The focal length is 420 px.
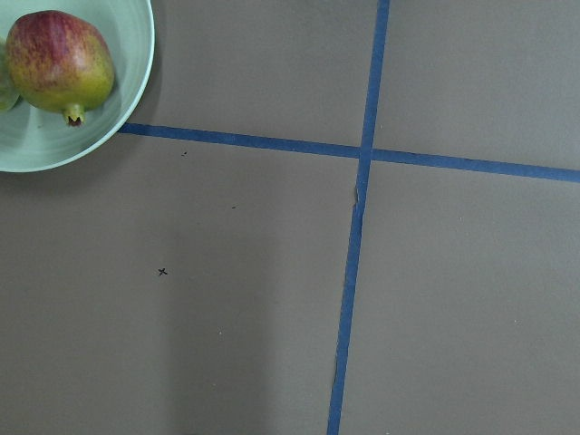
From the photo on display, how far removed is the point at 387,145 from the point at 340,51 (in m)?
0.093

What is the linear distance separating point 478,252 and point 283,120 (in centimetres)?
20.6

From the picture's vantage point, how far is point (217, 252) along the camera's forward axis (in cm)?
37.3

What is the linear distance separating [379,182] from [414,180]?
1.21 inches

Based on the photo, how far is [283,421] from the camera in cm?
36.9

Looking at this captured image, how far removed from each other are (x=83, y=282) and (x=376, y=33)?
1.124ft

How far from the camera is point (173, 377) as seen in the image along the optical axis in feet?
1.223

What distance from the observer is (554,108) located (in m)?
0.364

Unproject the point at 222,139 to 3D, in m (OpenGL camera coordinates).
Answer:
(-0.061, 0.069, -0.374)

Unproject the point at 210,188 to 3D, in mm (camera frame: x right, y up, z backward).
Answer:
(-72, 24, -373)

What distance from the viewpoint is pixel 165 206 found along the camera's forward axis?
1.229 ft

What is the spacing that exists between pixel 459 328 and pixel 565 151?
0.587 feet

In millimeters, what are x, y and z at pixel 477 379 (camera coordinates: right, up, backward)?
(162, -142, -364)

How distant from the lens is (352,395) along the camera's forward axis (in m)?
0.367

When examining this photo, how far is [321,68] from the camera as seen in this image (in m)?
0.371

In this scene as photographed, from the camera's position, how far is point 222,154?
37.3cm

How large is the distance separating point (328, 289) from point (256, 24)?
245 millimetres

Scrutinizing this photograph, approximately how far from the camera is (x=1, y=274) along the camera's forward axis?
379 mm
